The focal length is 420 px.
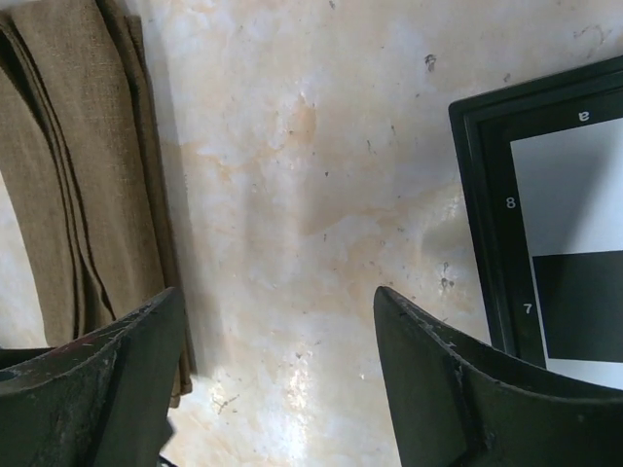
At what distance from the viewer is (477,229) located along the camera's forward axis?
0.141 m

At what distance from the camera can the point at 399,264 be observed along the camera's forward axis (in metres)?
0.179

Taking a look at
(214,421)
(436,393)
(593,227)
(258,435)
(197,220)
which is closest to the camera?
(436,393)

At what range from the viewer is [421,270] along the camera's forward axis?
17.5cm

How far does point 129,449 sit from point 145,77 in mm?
189

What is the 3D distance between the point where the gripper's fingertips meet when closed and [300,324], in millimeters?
74

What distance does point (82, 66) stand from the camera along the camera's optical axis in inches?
8.44

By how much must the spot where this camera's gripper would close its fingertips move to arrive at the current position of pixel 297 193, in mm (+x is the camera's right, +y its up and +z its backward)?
(5, 40, -46)

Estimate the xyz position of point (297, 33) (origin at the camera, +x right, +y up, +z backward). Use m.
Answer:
(-0.006, 0.081, -0.171)

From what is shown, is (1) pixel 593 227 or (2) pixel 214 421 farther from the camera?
(2) pixel 214 421

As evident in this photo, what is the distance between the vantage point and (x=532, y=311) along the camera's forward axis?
13.8cm

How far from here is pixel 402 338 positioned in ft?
0.372

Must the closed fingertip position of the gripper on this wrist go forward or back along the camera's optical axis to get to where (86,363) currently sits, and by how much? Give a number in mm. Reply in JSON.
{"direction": "back", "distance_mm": 71}

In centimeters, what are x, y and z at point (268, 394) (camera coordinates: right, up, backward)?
(-2.6, -9.6, -24.8)

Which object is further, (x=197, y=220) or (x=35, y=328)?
(x=35, y=328)

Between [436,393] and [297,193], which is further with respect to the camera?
[297,193]

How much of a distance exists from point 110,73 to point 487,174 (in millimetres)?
182

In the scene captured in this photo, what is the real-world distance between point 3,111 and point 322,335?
0.839 ft

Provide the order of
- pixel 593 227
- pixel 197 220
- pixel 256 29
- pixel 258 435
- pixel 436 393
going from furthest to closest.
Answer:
pixel 258 435
pixel 197 220
pixel 256 29
pixel 593 227
pixel 436 393

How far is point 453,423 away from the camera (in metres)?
0.080

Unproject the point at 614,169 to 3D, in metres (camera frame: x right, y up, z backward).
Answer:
(0.081, 0.017, -0.116)

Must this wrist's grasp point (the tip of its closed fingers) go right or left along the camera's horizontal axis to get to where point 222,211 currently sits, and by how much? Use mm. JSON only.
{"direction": "left", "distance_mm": 36}

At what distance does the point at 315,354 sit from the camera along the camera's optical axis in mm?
219

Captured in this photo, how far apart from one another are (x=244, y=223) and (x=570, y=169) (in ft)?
0.471

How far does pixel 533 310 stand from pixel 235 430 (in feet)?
0.701

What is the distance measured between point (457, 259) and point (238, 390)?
16.6 centimetres

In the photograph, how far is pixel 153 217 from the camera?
23.9 centimetres
